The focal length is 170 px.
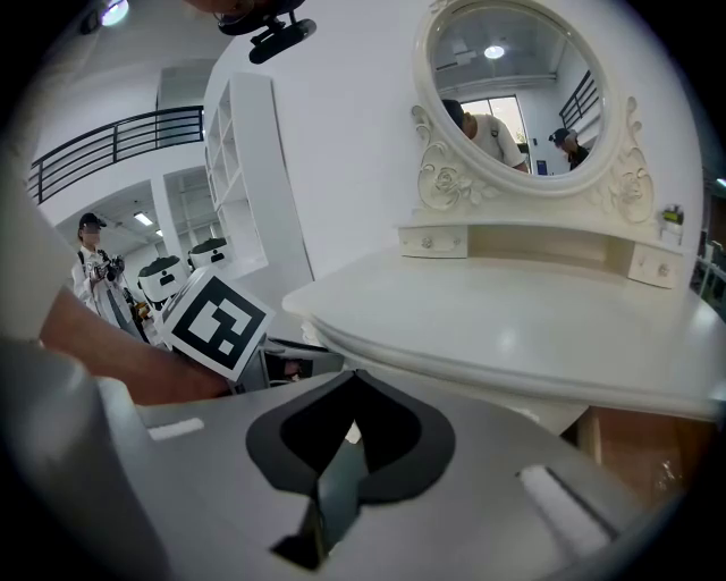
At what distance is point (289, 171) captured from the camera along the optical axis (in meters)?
0.818

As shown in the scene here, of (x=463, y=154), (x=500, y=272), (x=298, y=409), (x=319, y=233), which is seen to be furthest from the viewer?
(x=319, y=233)

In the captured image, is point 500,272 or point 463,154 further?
point 463,154

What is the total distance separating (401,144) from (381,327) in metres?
0.562

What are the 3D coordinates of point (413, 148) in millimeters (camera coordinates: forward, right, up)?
(424, 165, 427)

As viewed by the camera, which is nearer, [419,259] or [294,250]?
[419,259]

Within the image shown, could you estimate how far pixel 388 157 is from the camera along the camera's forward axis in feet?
1.593

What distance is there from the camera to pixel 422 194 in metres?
0.446

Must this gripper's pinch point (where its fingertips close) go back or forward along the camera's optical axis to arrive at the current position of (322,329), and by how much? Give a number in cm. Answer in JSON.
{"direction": "forward", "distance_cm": 13.6}

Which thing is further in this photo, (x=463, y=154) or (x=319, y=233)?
(x=319, y=233)

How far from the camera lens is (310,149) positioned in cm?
66.7

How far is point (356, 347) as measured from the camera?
198mm

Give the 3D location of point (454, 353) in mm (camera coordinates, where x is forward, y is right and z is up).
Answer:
(146, 91, -63)

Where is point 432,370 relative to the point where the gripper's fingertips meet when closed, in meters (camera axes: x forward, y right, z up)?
(0.042, 0.078, -0.027)

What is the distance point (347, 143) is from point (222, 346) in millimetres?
753

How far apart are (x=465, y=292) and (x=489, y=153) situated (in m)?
0.379

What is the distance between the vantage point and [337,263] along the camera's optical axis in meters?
0.877

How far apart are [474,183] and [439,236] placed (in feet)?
0.615

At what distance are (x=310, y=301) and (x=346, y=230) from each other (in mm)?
511

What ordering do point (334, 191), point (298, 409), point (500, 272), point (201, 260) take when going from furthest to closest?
point (201, 260), point (334, 191), point (500, 272), point (298, 409)

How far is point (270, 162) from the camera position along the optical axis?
74.8 cm

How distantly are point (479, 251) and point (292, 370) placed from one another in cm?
45.5

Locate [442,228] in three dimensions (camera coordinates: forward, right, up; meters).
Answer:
(0.351, 0.187, 0.134)

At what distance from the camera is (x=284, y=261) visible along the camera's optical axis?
917mm

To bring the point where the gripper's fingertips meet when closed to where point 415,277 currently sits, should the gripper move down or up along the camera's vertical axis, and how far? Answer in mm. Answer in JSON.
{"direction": "up", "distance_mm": 74}

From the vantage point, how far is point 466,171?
0.347 meters

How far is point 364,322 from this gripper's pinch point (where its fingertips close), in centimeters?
11.8
